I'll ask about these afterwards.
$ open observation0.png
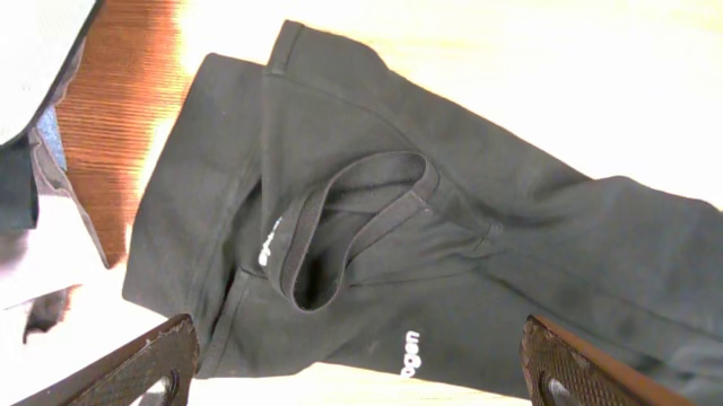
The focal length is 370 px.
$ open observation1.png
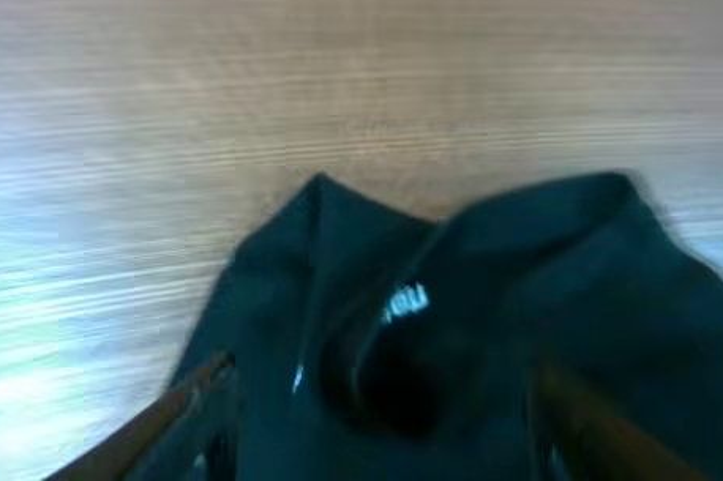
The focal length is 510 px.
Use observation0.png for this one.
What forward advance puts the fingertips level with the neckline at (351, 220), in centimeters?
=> 15.2 centimeters
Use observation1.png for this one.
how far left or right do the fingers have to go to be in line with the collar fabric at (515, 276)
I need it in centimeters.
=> right by 4.5 centimeters
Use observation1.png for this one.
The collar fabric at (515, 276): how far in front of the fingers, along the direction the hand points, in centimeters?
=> 7.8 centimeters
